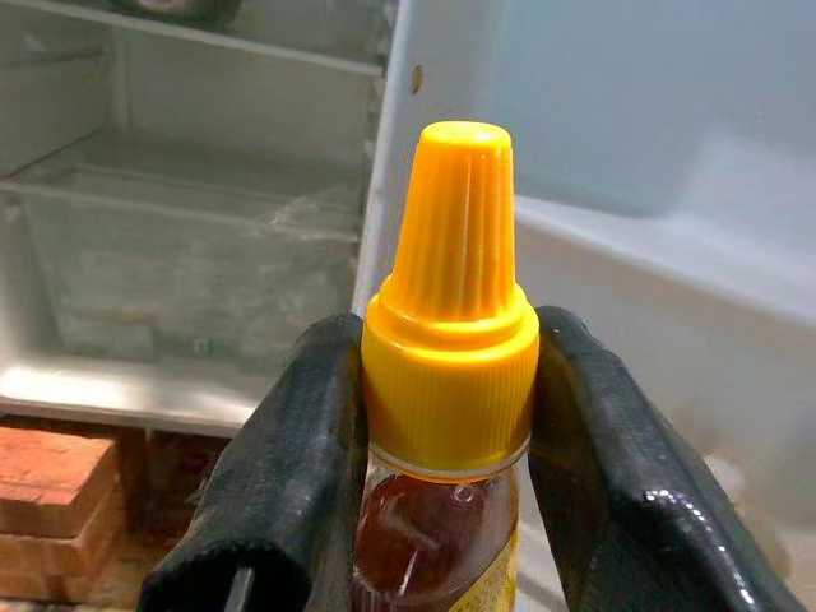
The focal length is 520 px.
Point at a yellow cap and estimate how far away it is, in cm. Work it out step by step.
Pixel: (451, 324)
Edge pixels: (450, 123), (450, 476)
Size in pixels = 476 - 123 = 353 px
Real size: about 5.2 cm
Distance = focal length * real size / size in pixels = 520 * 5.2 / 353 = 7.7 cm
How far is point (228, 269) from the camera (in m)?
0.606
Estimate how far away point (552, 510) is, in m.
0.080
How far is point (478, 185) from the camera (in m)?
0.067
